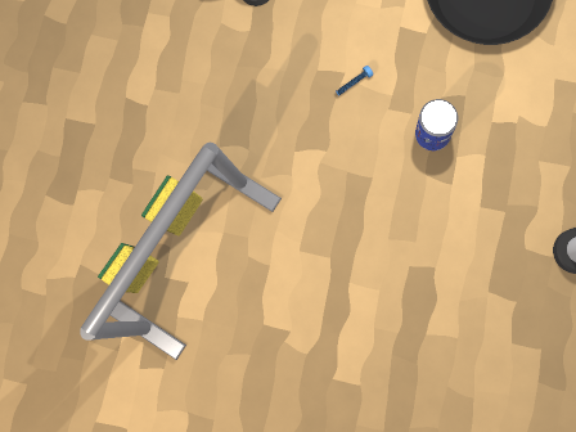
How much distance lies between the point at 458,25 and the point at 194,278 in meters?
0.681

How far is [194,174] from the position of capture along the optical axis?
3.679 ft

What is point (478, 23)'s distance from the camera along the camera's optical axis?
1403 mm

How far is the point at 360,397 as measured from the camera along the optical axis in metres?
1.344

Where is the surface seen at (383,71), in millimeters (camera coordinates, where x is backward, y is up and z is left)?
(-1414, 273, -181)

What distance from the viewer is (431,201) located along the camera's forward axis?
137.4cm

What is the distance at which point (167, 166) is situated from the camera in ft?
4.704

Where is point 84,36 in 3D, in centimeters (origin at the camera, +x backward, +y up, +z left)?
(-148.4, 34.7, 39.3)

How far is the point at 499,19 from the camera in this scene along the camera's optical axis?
1.400 m

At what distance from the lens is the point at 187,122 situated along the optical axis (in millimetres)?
1441

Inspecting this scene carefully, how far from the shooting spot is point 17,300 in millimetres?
1430
